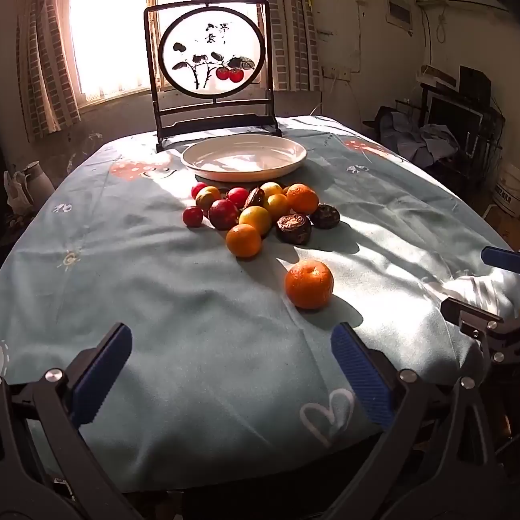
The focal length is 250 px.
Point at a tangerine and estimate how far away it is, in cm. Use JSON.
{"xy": [303, 199], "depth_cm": 29.9}
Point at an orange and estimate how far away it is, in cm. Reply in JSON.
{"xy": [309, 279], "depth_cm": 20.4}
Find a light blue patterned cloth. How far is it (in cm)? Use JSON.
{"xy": [231, 385], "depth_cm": 16.0}
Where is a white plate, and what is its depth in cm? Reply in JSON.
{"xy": [241, 157], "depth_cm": 50.8}
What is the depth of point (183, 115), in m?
1.13
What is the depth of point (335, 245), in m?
0.28
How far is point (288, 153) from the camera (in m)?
0.51
